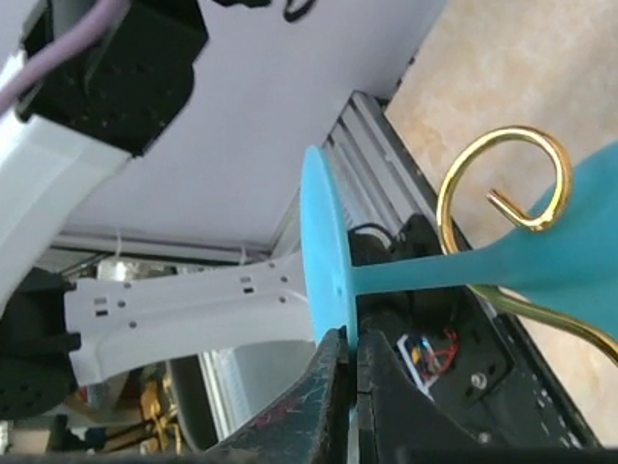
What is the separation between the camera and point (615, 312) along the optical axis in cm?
15.1

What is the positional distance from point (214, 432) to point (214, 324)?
0.65m

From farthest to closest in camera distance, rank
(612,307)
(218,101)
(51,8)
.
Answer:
(218,101) > (51,8) > (612,307)

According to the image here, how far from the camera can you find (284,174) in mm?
820

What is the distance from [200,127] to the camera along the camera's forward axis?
2.394 ft

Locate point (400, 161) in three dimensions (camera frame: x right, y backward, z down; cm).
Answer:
(10.3, -66.4, -7.9)

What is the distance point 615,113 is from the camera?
439 millimetres

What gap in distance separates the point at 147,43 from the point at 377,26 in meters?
0.49

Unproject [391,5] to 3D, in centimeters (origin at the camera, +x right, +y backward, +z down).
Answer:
(9.5, -68.7, -26.0)

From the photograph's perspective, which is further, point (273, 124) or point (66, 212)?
point (273, 124)

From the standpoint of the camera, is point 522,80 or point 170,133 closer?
point 522,80

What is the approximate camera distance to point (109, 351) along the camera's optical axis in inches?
16.83

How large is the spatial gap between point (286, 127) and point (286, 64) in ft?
0.29

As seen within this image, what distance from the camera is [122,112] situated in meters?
0.28

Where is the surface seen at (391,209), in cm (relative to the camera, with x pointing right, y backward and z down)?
(9.3, -67.0, -2.5)

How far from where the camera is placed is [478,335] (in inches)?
20.65

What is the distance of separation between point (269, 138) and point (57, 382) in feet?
1.42

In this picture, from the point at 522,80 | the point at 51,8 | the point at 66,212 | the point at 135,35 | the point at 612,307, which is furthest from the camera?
the point at 522,80

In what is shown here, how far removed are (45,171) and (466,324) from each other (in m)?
0.38

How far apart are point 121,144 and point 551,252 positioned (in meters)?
0.21

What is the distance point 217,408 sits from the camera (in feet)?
3.36

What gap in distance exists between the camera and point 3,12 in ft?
1.88

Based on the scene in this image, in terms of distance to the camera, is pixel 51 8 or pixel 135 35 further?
pixel 51 8
